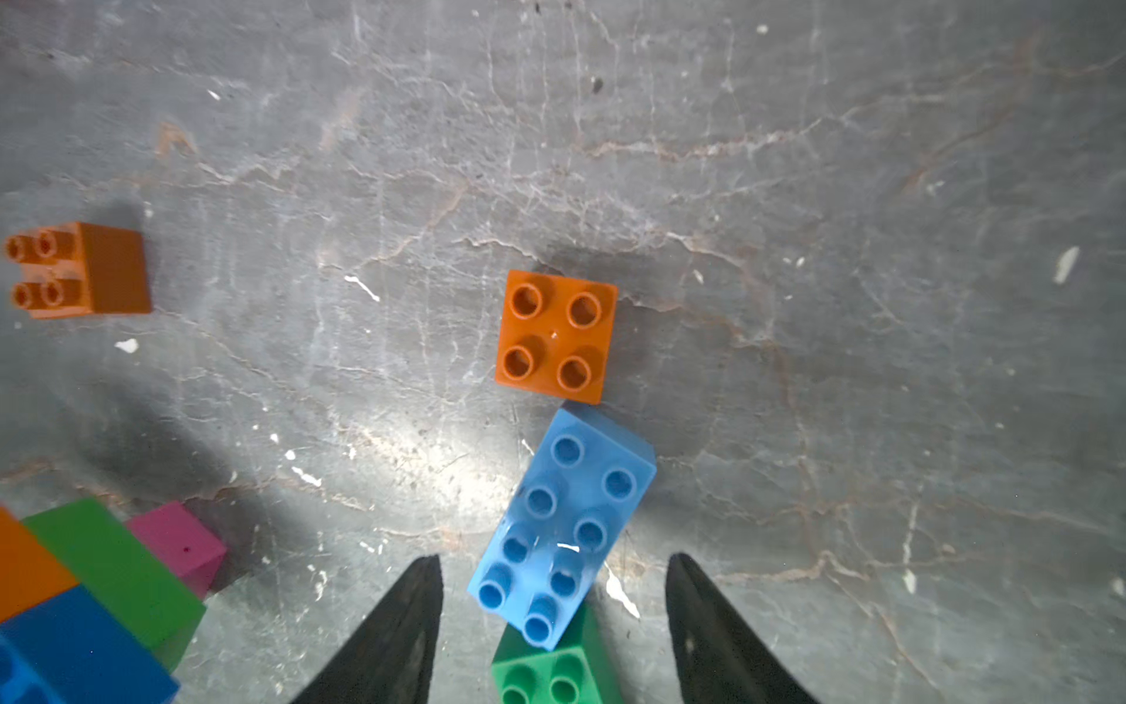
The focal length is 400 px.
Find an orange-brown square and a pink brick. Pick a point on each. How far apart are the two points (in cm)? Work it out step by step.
Orange-brown square: at (556, 337), depth ≈ 11.1 cm
Pink brick: at (182, 543), depth ≈ 15.8 cm
Offset across the image ≈ 16.7 cm
Depth offset = 15.8 - 11.1 = 4.7 cm
Total distance = √(offset across the image² + depth offset²) = √(16.7² + 4.7²) = 17.3 cm
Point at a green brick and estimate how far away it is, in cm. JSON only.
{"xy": [116, 568], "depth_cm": 14.0}
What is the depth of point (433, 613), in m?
0.09
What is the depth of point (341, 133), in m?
0.14
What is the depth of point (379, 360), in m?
0.14
